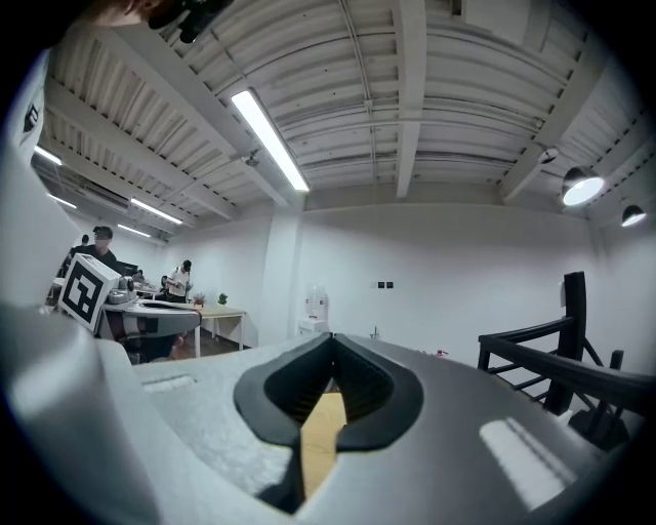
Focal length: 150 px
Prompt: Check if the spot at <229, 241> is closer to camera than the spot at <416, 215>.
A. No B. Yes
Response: A

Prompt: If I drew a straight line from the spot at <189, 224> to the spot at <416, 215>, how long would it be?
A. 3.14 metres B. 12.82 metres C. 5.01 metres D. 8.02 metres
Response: C

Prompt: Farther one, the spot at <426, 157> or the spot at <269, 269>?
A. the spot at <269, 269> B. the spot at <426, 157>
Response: A

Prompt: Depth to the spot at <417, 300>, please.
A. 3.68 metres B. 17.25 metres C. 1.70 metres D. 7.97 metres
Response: C

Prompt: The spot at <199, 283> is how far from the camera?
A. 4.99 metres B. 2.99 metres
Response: B

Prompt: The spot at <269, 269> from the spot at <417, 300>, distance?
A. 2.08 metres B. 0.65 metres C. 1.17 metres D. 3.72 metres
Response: A

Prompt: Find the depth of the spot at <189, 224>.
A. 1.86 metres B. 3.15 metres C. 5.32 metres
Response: B

